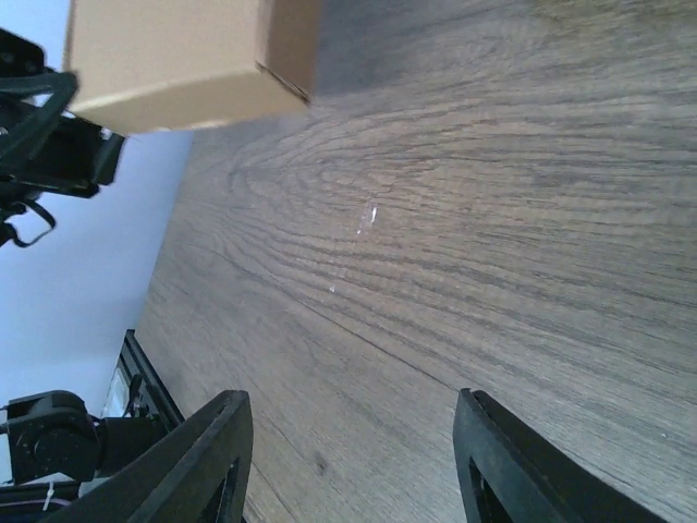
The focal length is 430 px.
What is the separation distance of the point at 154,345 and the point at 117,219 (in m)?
0.24

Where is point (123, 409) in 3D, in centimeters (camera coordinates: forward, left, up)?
(63.9, 33.8, -22.4)

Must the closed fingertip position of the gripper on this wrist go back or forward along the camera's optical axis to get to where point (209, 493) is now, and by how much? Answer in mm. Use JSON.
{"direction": "back", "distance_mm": 25}

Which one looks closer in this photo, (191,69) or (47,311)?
(191,69)

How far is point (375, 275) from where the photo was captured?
288 millimetres

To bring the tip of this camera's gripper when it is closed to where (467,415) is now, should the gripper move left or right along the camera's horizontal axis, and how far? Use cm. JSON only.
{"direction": "right", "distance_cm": 2.3}

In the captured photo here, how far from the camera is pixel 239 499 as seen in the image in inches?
3.37

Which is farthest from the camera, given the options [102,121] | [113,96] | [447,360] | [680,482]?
[102,121]

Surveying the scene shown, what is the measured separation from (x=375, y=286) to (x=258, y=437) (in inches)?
6.77

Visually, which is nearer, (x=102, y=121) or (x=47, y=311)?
(x=102, y=121)

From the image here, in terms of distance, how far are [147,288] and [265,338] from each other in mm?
414

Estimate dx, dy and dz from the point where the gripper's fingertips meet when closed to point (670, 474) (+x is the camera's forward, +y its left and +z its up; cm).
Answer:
(5.2, -11.2, -4.0)

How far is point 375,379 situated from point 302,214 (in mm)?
171

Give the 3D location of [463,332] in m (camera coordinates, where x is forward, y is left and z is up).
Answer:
(0.225, -0.062, -0.038)

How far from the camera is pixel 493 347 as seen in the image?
0.688 ft

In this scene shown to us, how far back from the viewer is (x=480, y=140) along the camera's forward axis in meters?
0.24

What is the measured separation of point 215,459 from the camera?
0.07m

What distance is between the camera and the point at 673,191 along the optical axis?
6.53 inches

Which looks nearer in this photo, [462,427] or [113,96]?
[462,427]

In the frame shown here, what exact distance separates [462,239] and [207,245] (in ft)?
1.26

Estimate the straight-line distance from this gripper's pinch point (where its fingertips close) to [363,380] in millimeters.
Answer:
183

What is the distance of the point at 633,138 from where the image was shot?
18.1 cm

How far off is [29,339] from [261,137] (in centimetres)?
51.7

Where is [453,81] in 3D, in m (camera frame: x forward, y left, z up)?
(0.272, -0.069, 0.116)

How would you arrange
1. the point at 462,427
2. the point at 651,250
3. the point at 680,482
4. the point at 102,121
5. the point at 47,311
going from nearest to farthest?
the point at 462,427
the point at 680,482
the point at 651,250
the point at 102,121
the point at 47,311

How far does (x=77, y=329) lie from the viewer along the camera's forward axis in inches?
27.70

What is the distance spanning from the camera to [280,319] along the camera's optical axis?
366 millimetres
